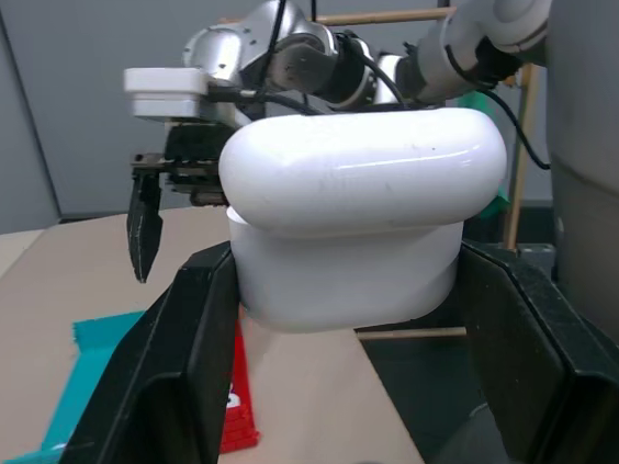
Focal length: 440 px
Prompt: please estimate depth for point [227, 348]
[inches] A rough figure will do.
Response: 3 inches

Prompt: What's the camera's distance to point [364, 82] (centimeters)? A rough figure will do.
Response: 40 centimeters

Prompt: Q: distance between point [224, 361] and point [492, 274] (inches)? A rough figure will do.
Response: 2 inches

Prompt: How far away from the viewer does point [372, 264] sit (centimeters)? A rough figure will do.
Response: 9 centimeters

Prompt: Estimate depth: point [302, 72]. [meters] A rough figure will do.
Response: 0.35 meters

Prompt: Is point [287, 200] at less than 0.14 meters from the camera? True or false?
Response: True

